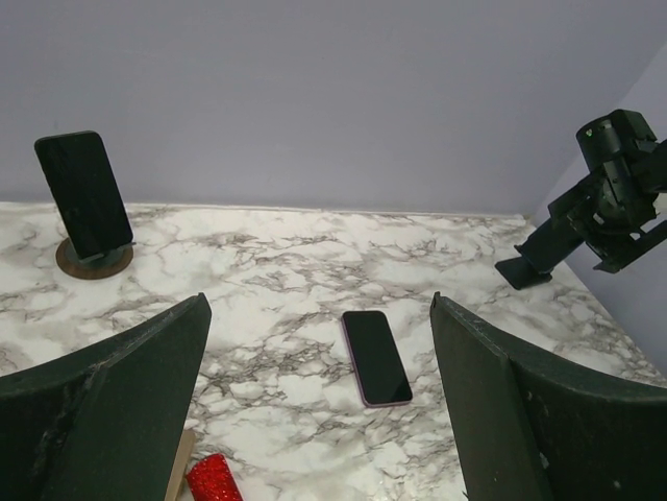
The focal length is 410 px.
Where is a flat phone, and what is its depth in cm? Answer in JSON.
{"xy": [376, 357], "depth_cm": 56.7}
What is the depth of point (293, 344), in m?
0.553
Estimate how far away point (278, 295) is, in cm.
60.6
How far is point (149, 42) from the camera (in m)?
0.513
